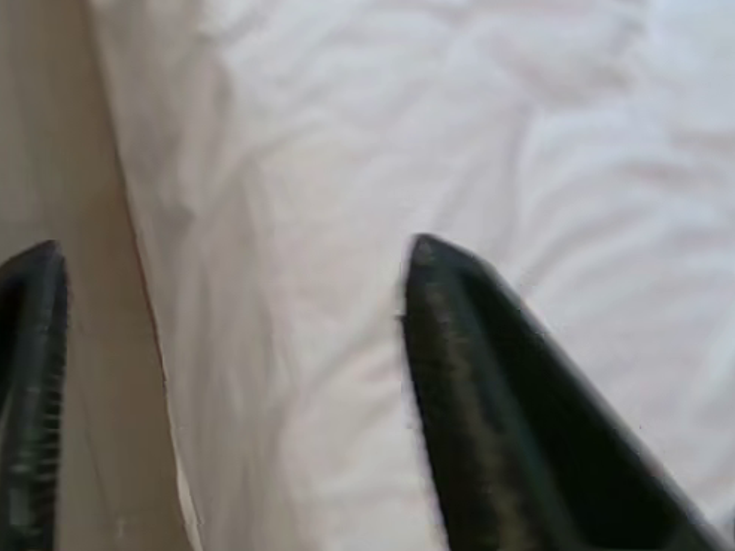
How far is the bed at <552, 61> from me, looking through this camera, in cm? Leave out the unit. 69.3
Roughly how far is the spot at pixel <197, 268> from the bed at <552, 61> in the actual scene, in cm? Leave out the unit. 27.8
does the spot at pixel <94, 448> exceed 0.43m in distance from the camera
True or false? true
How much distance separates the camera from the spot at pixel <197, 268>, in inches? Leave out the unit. 26.2
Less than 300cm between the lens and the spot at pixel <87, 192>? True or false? true
